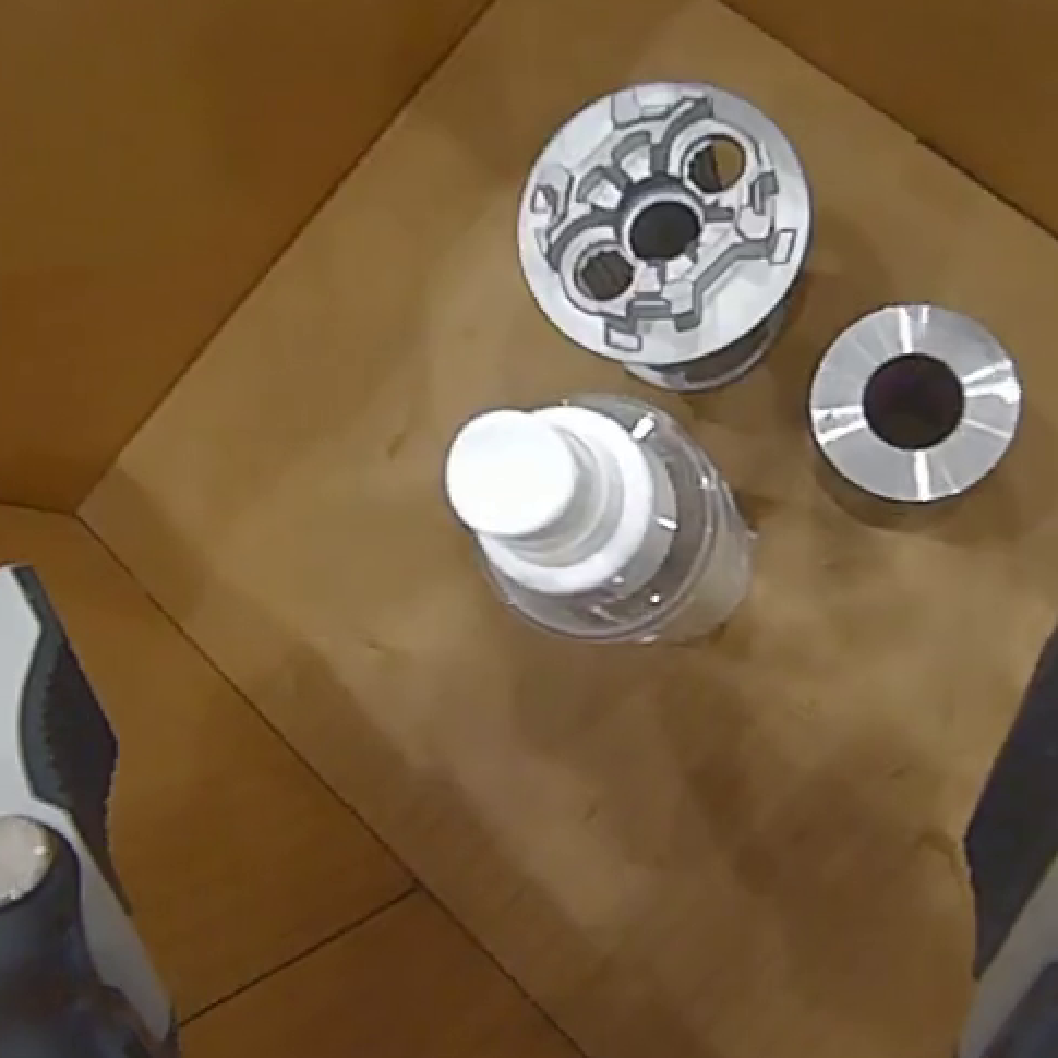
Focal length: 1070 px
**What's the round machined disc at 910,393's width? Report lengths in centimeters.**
about 4.2cm

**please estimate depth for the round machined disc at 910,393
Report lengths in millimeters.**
about 219mm

